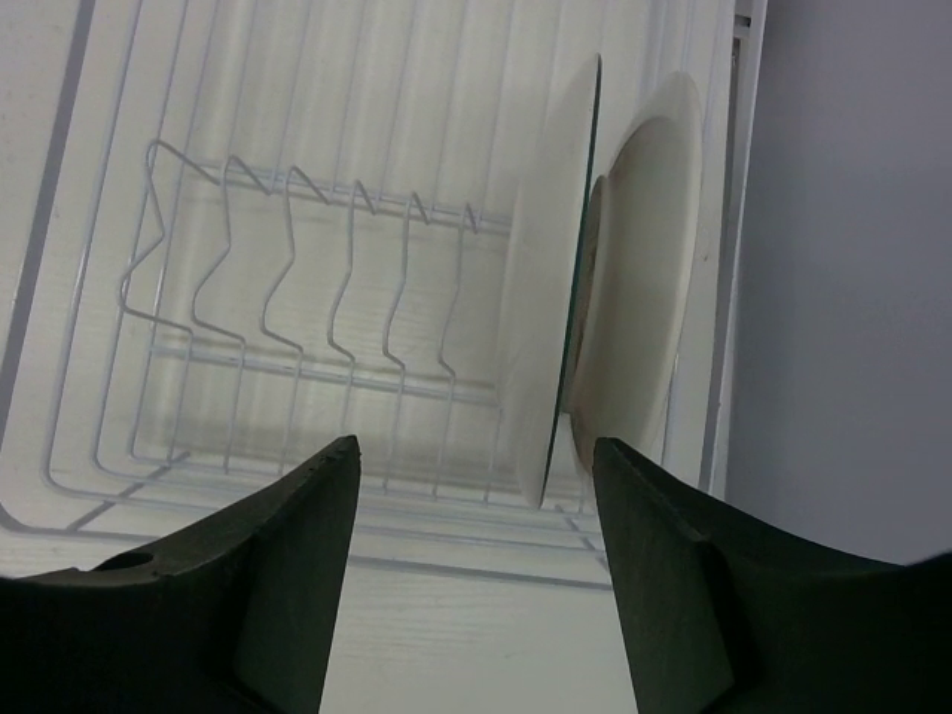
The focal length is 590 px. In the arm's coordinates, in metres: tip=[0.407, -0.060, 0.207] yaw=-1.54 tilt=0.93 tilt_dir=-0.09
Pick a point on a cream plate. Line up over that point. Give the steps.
Cream plate: pixel (647, 253)
Where the gripper would land: (422, 428)
Gap right in the image ≈ 0.056 m
Gap up in the image ≈ 0.057 m
Image right, in the arm's axes = (cos(yaw), sin(yaw)) = (cos(-1.54), sin(-1.54)) = (0.031, -1.000)
Image up, in the arm's axes = (-sin(yaw), cos(yaw)) = (1.000, 0.031)
Move = gap right * image right + gap up * image up = 0.056 * (0.031, -1.000) + 0.057 * (1.000, 0.031) = (0.059, -0.054) m
New position = tip + move = (0.407, -0.060) + (0.059, -0.054) = (0.466, -0.114) m
Distance to move = sqrt(0.059^2 + (-0.054)^2) = 0.080 m
Lined up to begin with (within 0.02 m)? 0.080 >= 0.02, so no
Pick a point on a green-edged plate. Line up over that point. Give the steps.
Green-edged plate: pixel (539, 298)
Where the gripper would land: (422, 428)
Gap right in the image ≈ 0.024 m
Gap up in the image ≈ 0.045 m
Image right, in the arm's axes = (cos(yaw), sin(yaw)) = (cos(-1.54), sin(-1.54)) = (0.031, -1.000)
Image up, in the arm's axes = (-sin(yaw), cos(yaw)) = (1.000, 0.031)
Move = gap right * image right + gap up * image up = 0.024 * (0.031, -1.000) + 0.045 * (1.000, 0.031) = (0.046, -0.023) m
New position = tip + move = (0.407, -0.060) + (0.046, -0.023) = (0.453, -0.083) m
Distance to move = sqrt(0.046^2 + (-0.023)^2) = 0.051 m
Lined up to begin with (within 0.02 m)? 0.051 >= 0.02, so no
